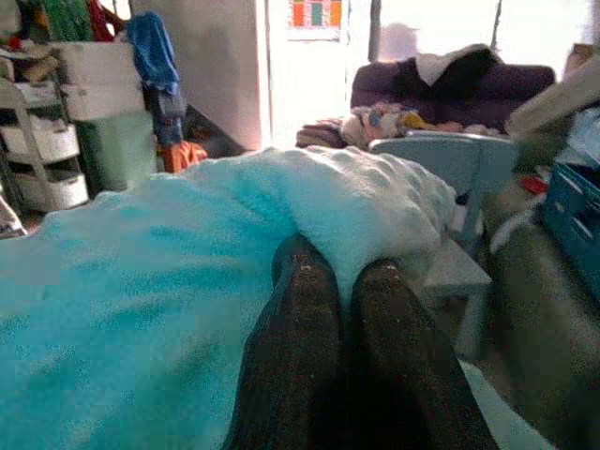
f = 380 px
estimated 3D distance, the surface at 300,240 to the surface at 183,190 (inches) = 2.0
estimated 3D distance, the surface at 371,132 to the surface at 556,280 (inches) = 46.3
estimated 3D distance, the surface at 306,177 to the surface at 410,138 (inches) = 43.7
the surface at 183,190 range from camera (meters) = 0.122
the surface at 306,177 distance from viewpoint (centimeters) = 10.7
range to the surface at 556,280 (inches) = 32.4
